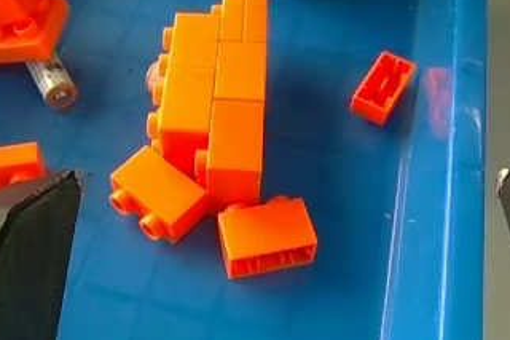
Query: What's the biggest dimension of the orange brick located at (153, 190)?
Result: 32 mm
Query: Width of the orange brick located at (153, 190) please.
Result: 20 mm
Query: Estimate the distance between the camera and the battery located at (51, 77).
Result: 246 mm
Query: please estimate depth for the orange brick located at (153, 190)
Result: 214 mm
